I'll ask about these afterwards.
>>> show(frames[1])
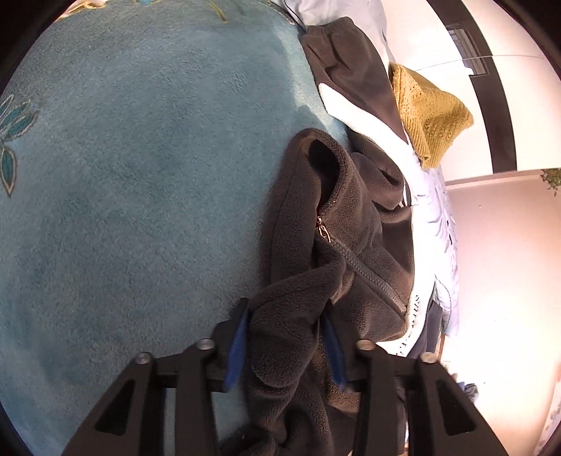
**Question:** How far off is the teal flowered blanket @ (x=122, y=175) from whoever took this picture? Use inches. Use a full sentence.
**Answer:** In camera coordinates, the teal flowered blanket @ (x=122, y=175) has a depth of 2.9 inches.

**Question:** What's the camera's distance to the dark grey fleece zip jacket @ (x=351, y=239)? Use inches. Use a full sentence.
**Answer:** Along the camera's viewing axis, the dark grey fleece zip jacket @ (x=351, y=239) is 6.1 inches out.

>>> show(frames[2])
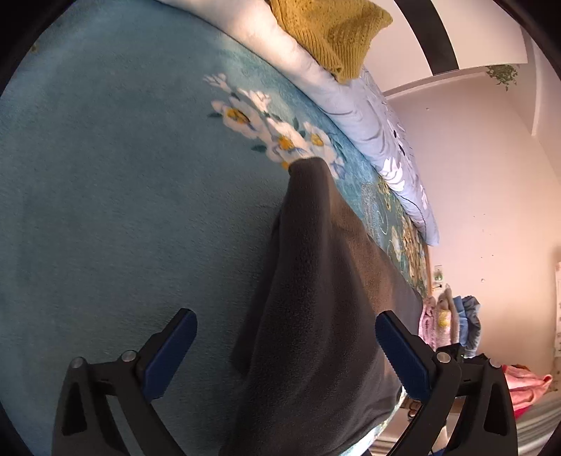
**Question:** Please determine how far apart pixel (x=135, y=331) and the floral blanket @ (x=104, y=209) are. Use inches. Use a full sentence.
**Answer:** The vector from pixel (x=135, y=331) to the floral blanket @ (x=104, y=209) has a length of 2.7 inches.

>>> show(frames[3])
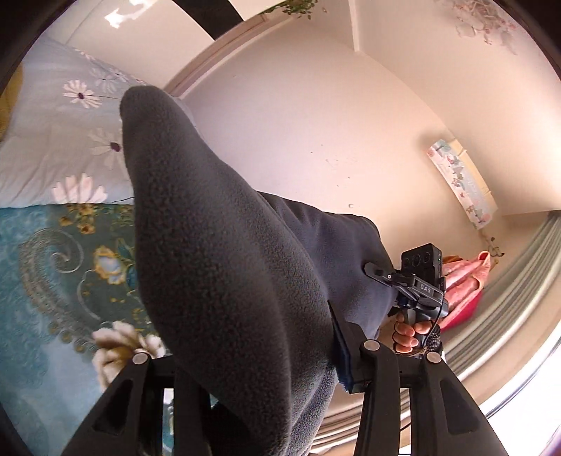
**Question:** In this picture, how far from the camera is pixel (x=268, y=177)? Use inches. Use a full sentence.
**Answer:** The distance between the lens and pixel (x=268, y=177) is 80.5 inches.

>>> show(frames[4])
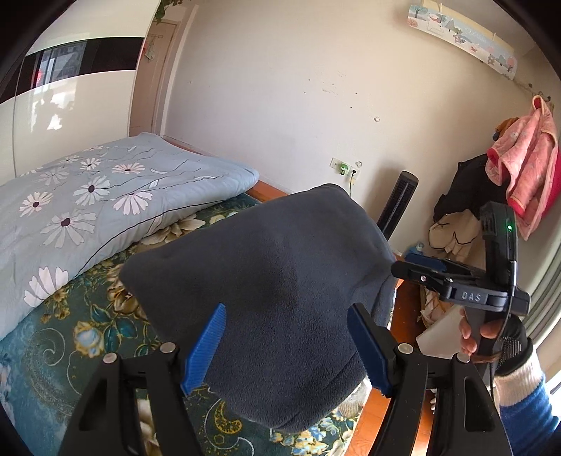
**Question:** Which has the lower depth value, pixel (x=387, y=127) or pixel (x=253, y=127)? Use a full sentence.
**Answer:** Of pixel (x=387, y=127) and pixel (x=253, y=127), the lower depth value goes to pixel (x=387, y=127).

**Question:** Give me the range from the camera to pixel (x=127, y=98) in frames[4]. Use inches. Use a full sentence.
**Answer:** Relative to the camera, pixel (x=127, y=98) in frames[4] sits at a depth of 40.3 inches.

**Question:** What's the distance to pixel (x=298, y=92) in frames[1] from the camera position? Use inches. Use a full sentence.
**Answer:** The distance between the lens and pixel (x=298, y=92) in frames[1] is 6.8 inches.

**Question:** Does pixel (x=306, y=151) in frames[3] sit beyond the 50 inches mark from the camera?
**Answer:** Yes.

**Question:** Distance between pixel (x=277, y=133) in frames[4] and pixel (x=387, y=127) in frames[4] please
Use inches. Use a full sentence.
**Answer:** The estimated distance from pixel (x=387, y=127) in frames[4] to pixel (x=277, y=133) in frames[4] is 38.5 inches.

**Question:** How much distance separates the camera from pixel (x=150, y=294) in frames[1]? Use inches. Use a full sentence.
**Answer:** The estimated depth of pixel (x=150, y=294) in frames[1] from the camera is 3.2 inches.

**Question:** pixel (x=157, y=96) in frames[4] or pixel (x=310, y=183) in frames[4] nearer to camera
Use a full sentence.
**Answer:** Looking at pixel (x=157, y=96) in frames[4] and pixel (x=310, y=183) in frames[4], the camera sits closer to pixel (x=310, y=183) in frames[4].

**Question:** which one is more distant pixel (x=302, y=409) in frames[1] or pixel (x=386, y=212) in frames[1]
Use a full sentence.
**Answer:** Between pixel (x=386, y=212) in frames[1] and pixel (x=302, y=409) in frames[1], the one that lies farther from the camera is pixel (x=386, y=212) in frames[1].

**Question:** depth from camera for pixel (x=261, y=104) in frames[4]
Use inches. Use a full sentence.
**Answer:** The camera is separated from pixel (x=261, y=104) in frames[4] by 68.2 inches.

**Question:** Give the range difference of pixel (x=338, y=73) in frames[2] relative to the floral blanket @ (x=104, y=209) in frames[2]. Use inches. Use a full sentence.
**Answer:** The range offset of pixel (x=338, y=73) in frames[2] beyond the floral blanket @ (x=104, y=209) in frames[2] is 6.3 inches.

